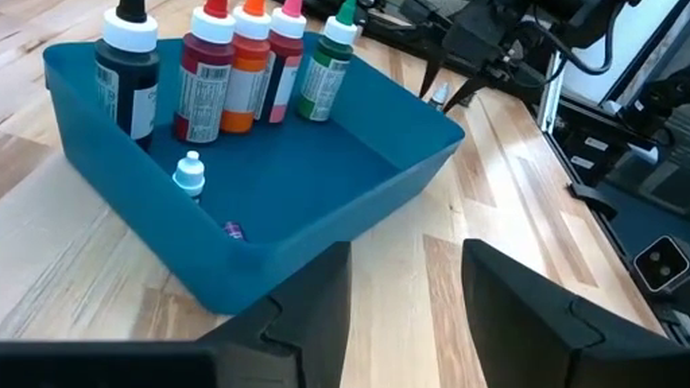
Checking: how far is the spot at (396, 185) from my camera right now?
30.1cm
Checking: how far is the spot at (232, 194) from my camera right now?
31.6cm
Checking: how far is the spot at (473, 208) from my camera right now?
41.7cm
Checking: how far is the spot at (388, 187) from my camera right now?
29.0cm
